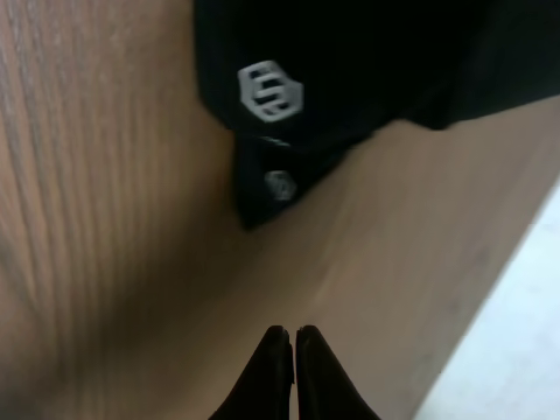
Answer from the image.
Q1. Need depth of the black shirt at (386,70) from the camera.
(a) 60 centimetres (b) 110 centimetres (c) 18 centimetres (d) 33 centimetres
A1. (c) 18 centimetres

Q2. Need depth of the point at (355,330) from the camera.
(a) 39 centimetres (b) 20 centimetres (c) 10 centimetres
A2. (a) 39 centimetres

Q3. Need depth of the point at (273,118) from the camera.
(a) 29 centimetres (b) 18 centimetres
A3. (b) 18 centimetres

